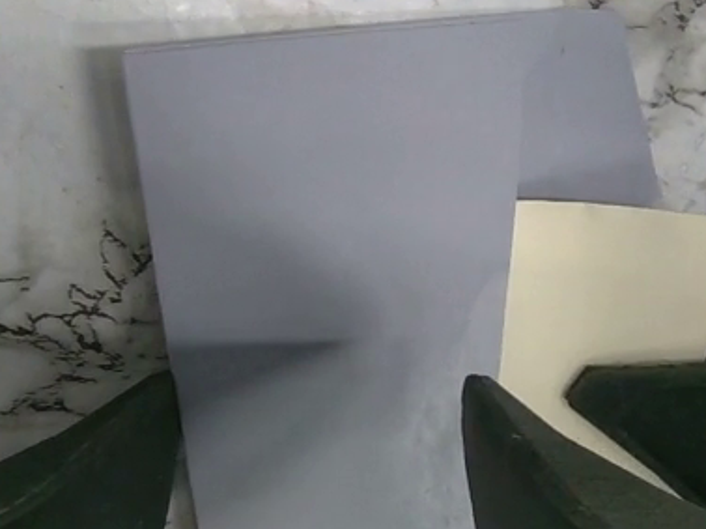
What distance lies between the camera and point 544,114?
7.13 inches

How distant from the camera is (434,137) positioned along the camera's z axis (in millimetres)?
165

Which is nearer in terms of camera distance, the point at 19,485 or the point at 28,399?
the point at 19,485

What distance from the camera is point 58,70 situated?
0.411ft

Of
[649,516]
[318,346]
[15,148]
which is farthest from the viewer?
[318,346]

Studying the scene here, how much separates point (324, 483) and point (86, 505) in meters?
0.086

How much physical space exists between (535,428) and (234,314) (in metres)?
0.068

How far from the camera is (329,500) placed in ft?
0.579

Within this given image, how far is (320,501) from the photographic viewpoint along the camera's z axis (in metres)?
0.175

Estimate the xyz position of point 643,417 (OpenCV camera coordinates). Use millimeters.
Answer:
(74, 39, 184)

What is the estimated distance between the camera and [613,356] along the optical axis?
7.53 inches

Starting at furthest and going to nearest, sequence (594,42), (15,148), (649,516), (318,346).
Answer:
(594,42), (318,346), (15,148), (649,516)

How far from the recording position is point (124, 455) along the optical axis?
0.370ft

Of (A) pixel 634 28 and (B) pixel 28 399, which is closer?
(B) pixel 28 399

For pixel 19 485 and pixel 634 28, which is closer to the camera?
pixel 19 485

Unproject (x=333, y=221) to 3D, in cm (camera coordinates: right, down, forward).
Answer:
(-0.4, -0.9, 15.7)

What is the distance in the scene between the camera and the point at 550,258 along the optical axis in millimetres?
186

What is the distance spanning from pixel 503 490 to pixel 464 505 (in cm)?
9.7

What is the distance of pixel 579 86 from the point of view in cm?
18.6

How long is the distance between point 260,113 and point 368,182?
2.9 cm

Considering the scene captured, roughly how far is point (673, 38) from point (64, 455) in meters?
0.187

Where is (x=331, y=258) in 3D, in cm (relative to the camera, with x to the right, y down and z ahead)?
(-0.5, -0.1, 15.9)

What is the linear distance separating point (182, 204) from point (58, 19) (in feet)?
0.124
